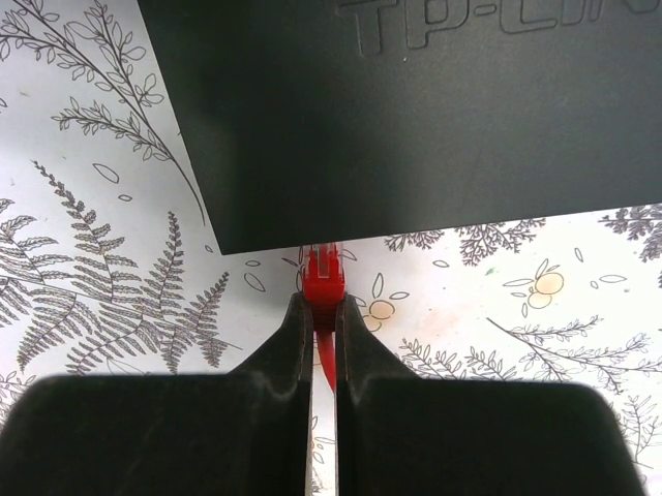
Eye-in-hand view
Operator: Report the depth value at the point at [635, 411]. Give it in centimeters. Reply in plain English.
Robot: The point at [635, 411] appears at a camera distance of 18.0 cm.
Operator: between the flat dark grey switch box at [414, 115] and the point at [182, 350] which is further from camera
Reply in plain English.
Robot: Of the flat dark grey switch box at [414, 115] and the point at [182, 350], the more remote from the camera is the point at [182, 350].
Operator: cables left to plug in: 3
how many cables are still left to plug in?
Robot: 3 cables
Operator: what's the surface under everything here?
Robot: It's a white surface printed with ferns, leafy sprigs and small flowers.
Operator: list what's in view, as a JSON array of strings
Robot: ["dark TP-Link box", "red cable plug", "black gripper fingers", "white botanical-print surface"]
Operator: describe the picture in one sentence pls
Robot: Two black gripper fingers hold a red cable plug at the edge of a dark TP-Link box, on a white surface with a plant print.
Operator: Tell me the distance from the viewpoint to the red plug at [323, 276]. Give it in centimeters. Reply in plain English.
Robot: The estimated depth of the red plug at [323, 276] from the camera is 13.0 cm.
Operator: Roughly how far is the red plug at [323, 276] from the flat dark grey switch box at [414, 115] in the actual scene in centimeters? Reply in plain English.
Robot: Going straight from the red plug at [323, 276] to the flat dark grey switch box at [414, 115] covers 5.8 cm.
